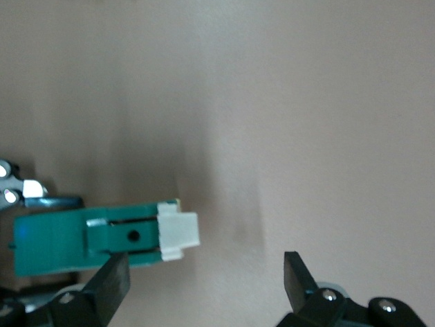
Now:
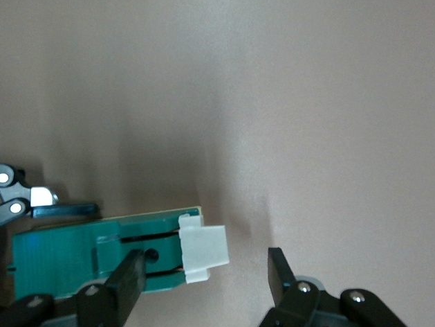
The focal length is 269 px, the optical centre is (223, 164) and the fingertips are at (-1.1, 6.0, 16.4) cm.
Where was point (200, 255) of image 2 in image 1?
[175, 237]
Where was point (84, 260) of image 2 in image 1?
[76, 239]
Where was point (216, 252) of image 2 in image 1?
[189, 235]
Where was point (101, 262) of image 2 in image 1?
[90, 241]
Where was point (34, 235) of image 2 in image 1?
[32, 218]
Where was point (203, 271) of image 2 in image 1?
[177, 250]
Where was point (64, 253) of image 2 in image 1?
[58, 234]
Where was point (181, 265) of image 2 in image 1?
[158, 245]
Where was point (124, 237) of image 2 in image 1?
[111, 220]
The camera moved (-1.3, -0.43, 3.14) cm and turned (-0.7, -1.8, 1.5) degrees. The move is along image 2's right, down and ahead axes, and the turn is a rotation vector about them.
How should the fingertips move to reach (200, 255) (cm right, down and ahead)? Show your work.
Same point in image 1: (175, 237)
Lens distortion: small
Corrected for the turn = (175, 237) rotated by (0.7, 1.8, -1.5) degrees = (186, 234)
Parallax in y = 234 - 255 = -21 px
Pixels from centre = 234 - 164 = 70 px
Depth = (focal length * move down - pixels from centre * move ahead) / parallax = (269 * (-0.43) - 70 * 3.14) / (-21) = (-115.67 - 219.8) / (-21) = -335.47 / (-21) = 16.0 cm
Right of the camera = (x - centre x) * depth / focal length = (200 - 223) * 16.0 / 269 = -1.4 cm
Down from the camera = (y - centre y) * depth / focal length = (255 - 164) * 16.0 / 269 = 5.4 cm
Offset = (right, down, depth) - fingertips = (-1.4, 5.4, 16.0) - (-1.1, 6.0, 16.4) = (-0.3, -0.6, -0.4) cm
Is that point where the fingertips would close? yes
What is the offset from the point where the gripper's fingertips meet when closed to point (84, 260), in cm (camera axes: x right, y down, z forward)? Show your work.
Same point in image 1: (76, 239)
Lens distortion: small
Corrected for the turn = (76, 239) rotated by (0.7, 1.8, -1.5) degrees = (89, 238)
Parallax in y = 238 - 260 = -22 px
Pixels from centre = 238 - 164 = 74 px
Depth = (focal length * move down - pixels from centre * move ahead) / parallax = (269 * (-0.43) - 74 * 3.14) / (-22) = (-115.67 - 232.36) / (-22) = -348.03 / (-22) = 15.8 cm
Right of the camera = (x - centre x) * depth / focal length = (84 - 223) * 15.8 / 269 = -8.2 cm
Down from the camera = (y - centre y) * depth / focal length = (260 - 164) * 15.8 / 269 = 5.6 cm
Offset = (right, down, depth) - fingertips = (-8.2, 5.6, 15.8) - (-1.1, 6.0, 16.4) = (-7.1, -0.4, -0.6) cm
Is that point where the fingertips would close? no
